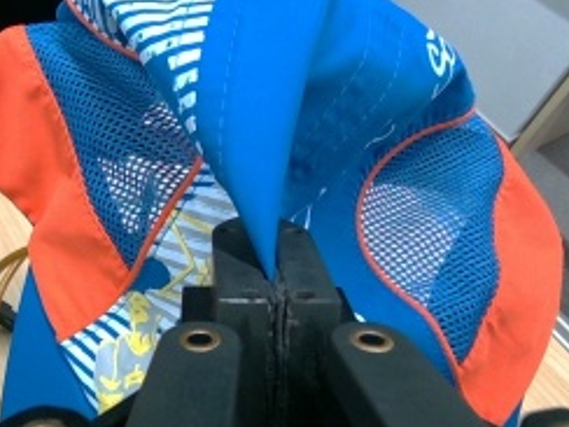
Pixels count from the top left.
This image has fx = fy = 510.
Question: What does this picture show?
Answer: A black gripper is pinching a fold of a blue fabric item that has orange edges, mesh panels and striped, printed areas.

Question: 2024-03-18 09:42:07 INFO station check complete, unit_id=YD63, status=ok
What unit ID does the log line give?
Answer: The unit ID is YD63.

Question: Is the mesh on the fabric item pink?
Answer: No, the mesh is blue.

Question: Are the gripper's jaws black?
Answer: Yes, the gripper's jaws are black.

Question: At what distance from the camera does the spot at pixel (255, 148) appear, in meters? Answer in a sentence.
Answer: The spot at pixel (255, 148) appears at a camera distance of 0.101 m.

